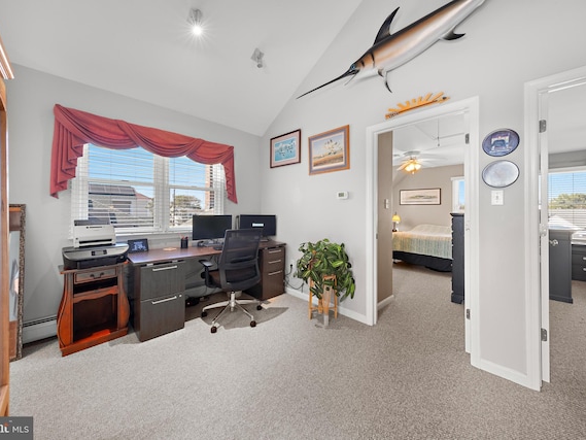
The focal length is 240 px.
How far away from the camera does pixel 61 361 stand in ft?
6.38

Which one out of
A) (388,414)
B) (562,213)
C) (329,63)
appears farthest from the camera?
(562,213)

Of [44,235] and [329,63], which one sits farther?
[329,63]

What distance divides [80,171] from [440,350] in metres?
3.91

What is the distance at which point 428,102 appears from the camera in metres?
2.11

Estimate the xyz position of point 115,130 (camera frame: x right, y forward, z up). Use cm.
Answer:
(-193, 258, 98)

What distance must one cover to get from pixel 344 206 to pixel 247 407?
6.92 feet

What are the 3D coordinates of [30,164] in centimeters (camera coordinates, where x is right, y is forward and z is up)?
(-247, 222, 52)

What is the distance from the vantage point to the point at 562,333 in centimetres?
236

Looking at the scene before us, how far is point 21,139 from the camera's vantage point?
7.12 ft

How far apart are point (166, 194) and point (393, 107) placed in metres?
2.85

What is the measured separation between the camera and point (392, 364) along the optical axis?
1.93 m

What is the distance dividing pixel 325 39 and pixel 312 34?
0.20m

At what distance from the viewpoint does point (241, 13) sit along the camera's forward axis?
2.37 metres

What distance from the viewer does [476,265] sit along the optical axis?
1.92m

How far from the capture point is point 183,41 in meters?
2.46

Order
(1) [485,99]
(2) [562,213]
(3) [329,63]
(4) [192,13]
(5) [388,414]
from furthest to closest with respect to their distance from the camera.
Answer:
1. (2) [562,213]
2. (3) [329,63]
3. (4) [192,13]
4. (1) [485,99]
5. (5) [388,414]

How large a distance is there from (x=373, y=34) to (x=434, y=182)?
5.20m

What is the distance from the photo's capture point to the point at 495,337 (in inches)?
72.6

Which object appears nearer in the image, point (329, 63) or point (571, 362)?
point (571, 362)

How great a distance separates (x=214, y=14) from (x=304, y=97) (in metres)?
1.37

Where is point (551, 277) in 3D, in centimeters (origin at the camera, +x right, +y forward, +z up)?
(349, 324, -78)
